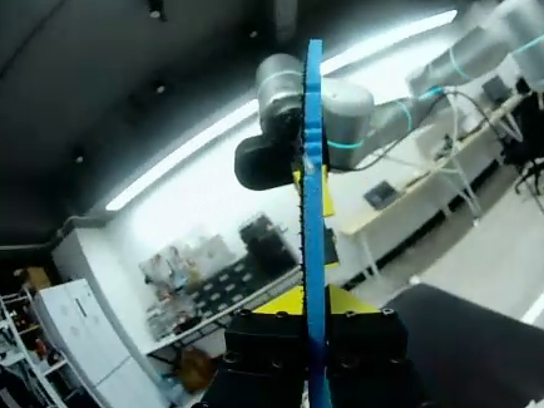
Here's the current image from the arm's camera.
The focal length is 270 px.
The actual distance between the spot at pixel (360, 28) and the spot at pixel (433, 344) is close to 3.68 m.
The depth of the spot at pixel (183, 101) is 2.98 m.
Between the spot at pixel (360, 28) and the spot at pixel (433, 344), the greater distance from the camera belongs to the spot at pixel (360, 28).
